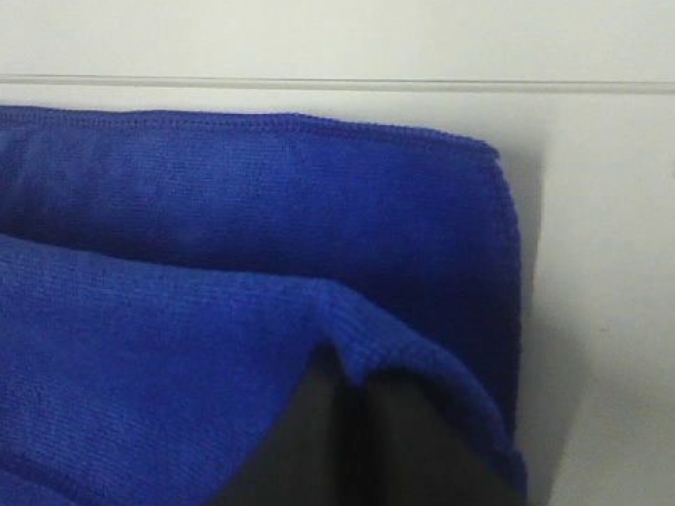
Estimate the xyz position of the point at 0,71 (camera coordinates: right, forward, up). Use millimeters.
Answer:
(-109, 225, 59)

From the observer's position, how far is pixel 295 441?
8.7 cm

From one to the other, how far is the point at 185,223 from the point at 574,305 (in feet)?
0.33

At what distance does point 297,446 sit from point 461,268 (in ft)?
0.28

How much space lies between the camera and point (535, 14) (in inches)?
6.64

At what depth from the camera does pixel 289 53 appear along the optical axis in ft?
0.62

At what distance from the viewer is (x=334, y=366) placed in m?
0.11

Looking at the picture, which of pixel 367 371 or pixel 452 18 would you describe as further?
pixel 452 18

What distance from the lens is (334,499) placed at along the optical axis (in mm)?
77

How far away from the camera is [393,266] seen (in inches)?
6.52

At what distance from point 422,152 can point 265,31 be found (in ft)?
0.20

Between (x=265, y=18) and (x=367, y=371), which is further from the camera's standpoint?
(x=265, y=18)

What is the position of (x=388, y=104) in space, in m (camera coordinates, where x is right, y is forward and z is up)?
(0.013, 0.178, 0.038)

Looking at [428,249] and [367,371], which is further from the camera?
[428,249]

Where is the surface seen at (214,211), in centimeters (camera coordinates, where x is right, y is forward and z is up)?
(-3.2, 18.3, 1.1)

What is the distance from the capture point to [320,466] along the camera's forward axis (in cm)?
8.1

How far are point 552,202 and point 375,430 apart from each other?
8.8cm

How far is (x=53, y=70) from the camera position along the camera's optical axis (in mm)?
218

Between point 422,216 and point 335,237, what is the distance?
0.073ft

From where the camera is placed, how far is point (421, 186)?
0.17m

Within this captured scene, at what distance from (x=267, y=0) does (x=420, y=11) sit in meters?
0.05
